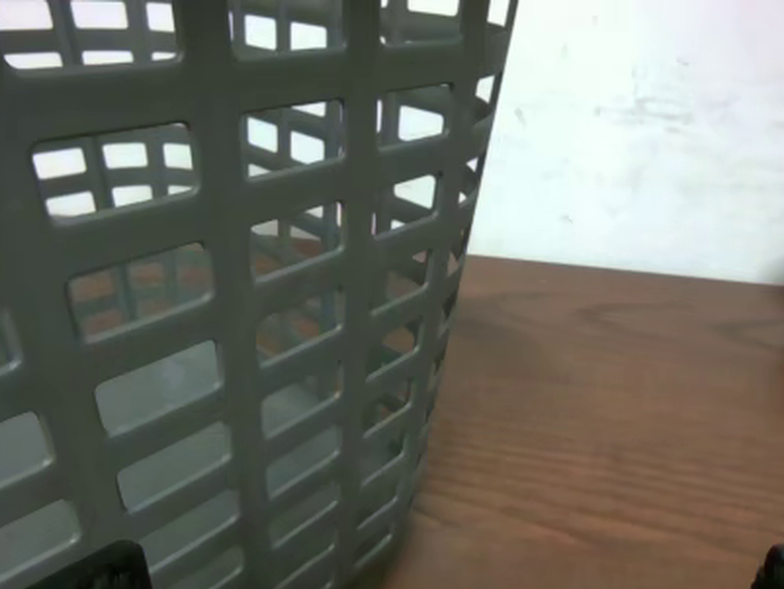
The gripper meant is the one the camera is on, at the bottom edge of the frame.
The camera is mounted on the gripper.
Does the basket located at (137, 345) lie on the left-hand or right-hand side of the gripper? Looks like left.
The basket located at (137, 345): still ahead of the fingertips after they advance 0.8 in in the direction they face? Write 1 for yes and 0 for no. 1
